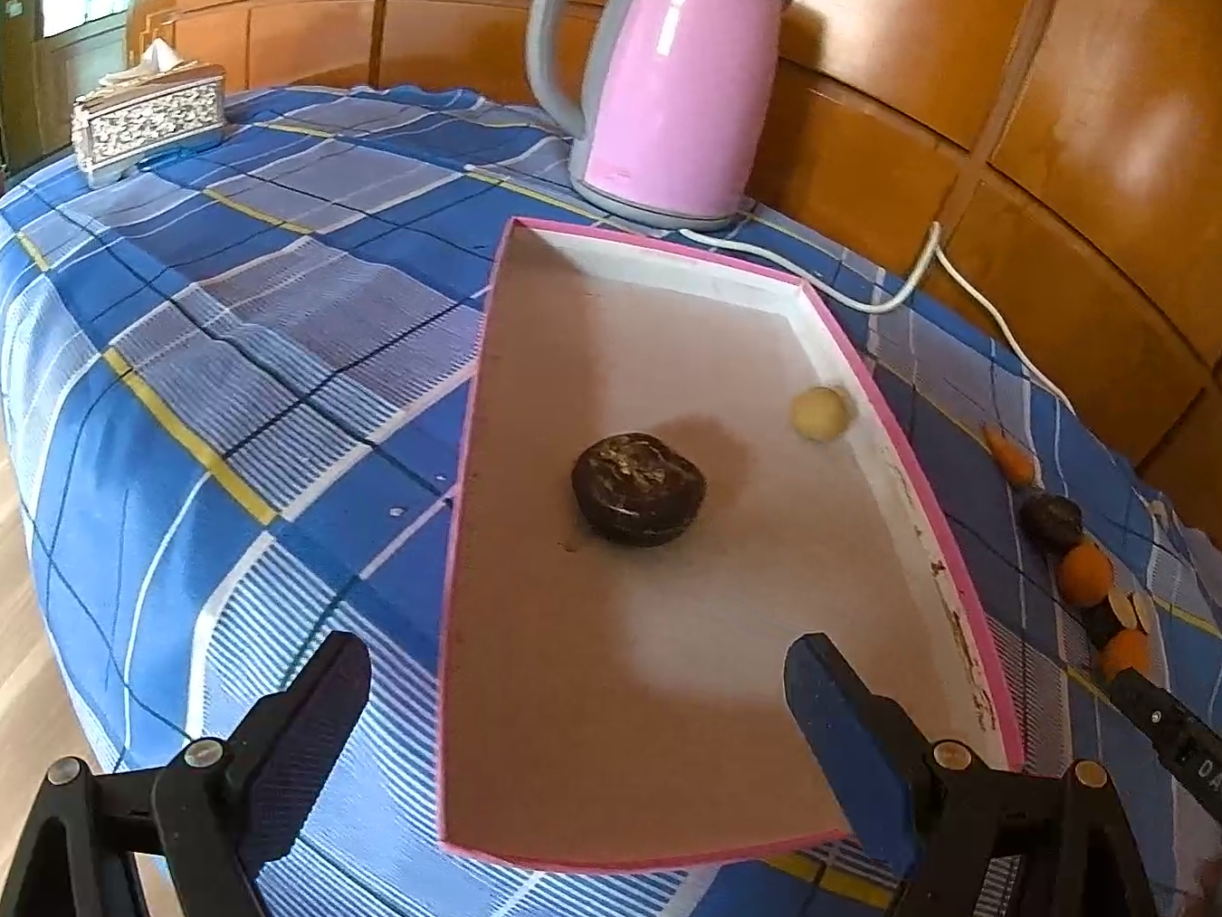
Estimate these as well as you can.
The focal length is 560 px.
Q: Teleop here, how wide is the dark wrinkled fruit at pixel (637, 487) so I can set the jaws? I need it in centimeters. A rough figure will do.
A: 4 cm
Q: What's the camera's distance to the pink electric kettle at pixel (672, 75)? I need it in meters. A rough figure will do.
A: 0.30 m
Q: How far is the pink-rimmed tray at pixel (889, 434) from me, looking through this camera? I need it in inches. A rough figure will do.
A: 9 in
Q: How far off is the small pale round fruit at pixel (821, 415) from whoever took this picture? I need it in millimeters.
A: 238 mm
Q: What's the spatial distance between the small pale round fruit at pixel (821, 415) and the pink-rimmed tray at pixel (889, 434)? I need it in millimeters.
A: 35 mm
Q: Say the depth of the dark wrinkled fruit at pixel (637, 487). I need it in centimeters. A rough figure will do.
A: 18 cm
